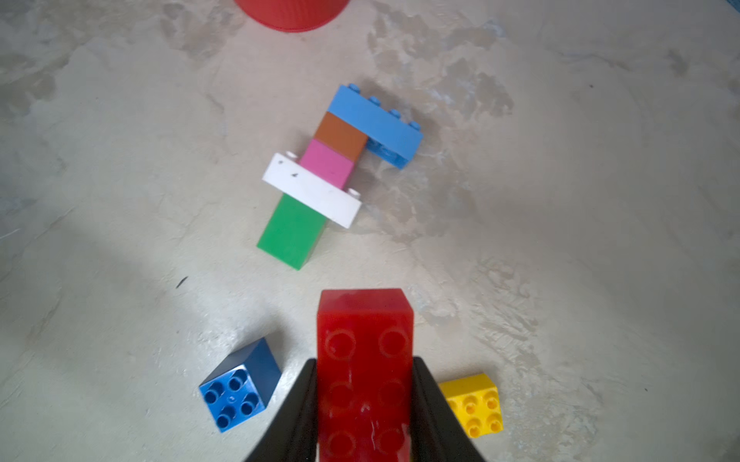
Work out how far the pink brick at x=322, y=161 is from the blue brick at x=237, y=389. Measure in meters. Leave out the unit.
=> 0.147
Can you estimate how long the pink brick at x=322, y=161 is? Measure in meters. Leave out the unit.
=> 0.032
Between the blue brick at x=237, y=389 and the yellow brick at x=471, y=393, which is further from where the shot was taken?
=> yellow brick
